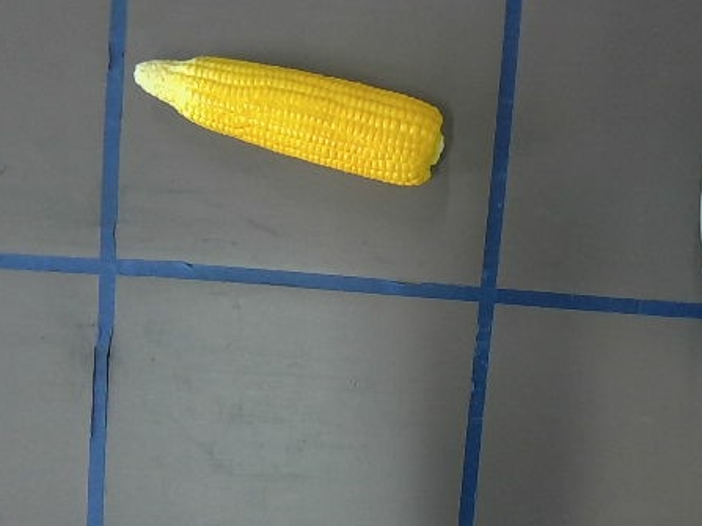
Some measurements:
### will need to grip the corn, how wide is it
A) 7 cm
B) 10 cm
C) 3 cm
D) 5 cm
D

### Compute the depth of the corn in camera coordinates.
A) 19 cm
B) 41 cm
B

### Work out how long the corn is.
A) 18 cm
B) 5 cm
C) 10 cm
A

